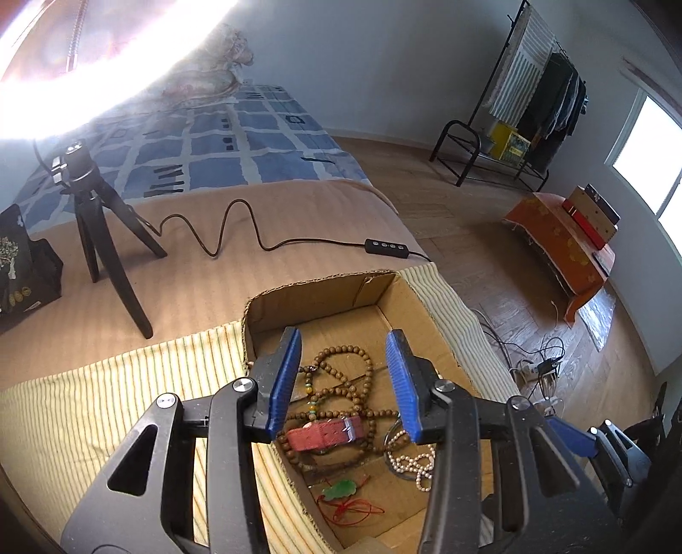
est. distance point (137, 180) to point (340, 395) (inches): 21
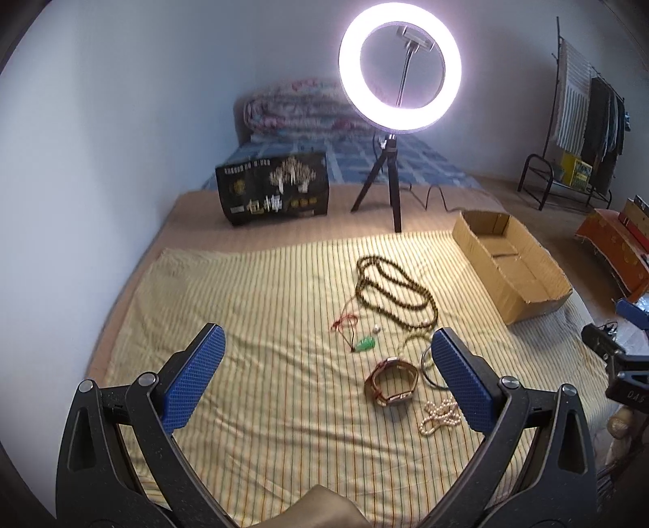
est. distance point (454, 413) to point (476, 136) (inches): 83
